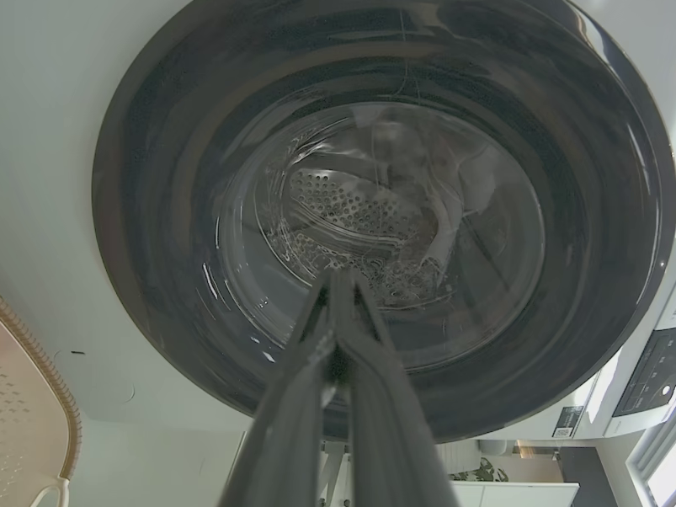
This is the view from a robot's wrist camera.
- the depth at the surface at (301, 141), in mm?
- 362 mm
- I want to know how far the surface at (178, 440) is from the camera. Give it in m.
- 0.956 m
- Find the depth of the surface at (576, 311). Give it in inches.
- 14.9 in
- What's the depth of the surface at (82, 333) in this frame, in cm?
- 52.7 cm
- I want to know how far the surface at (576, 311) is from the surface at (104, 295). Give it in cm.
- 50.8 cm
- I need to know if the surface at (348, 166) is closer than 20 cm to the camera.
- no
